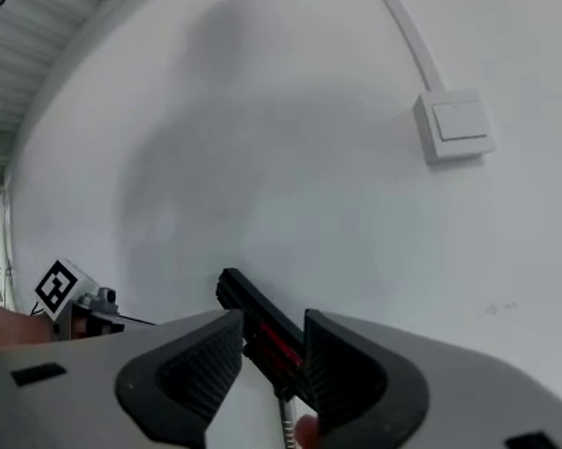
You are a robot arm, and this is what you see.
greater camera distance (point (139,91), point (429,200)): point (139,91)
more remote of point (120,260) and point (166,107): point (120,260)
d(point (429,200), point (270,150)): 249 mm
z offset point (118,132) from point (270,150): 123 mm
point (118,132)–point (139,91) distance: 126 mm
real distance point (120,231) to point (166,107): 327 mm
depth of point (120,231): 455 mm
